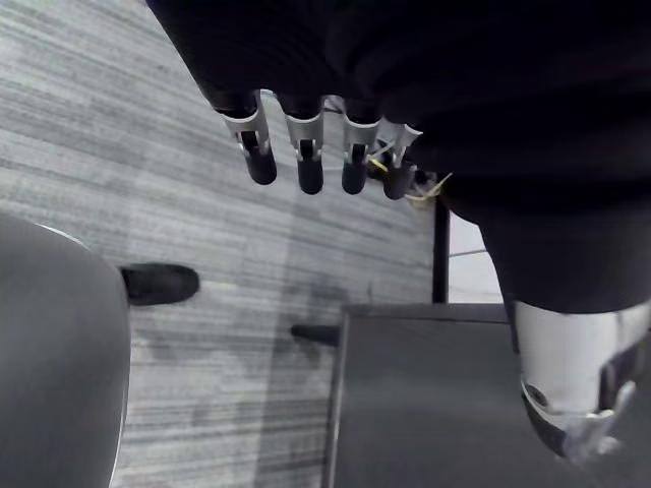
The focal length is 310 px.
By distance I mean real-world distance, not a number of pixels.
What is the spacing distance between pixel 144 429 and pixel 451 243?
2.617 feet

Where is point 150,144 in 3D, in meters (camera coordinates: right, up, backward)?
(-0.335, 0.198, -0.561)

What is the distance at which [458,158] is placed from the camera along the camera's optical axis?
0.182 ft

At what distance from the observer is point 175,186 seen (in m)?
0.572

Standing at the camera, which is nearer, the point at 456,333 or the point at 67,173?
the point at 456,333

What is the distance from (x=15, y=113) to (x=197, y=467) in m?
0.632

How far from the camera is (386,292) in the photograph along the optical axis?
793 mm

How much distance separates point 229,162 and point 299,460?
2.032 ft

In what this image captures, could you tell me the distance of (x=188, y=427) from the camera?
1.708 feet

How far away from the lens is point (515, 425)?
232 millimetres

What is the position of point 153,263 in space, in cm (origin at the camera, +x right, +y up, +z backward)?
(-31.3, -1.8, -53.4)

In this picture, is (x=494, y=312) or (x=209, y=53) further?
(x=494, y=312)

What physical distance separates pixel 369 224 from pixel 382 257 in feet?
0.310

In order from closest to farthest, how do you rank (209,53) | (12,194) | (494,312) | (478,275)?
(209,53), (494,312), (12,194), (478,275)

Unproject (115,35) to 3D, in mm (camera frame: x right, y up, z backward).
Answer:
(-397, 397, -556)

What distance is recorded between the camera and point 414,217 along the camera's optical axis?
2.924 ft

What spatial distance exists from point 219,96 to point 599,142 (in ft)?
0.295

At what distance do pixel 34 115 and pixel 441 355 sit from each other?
2.223 feet

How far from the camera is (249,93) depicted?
87 mm

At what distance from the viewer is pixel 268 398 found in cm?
60.0

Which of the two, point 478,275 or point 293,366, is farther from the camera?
point 478,275

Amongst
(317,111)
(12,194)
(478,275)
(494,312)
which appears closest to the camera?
(317,111)

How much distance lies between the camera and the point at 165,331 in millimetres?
525
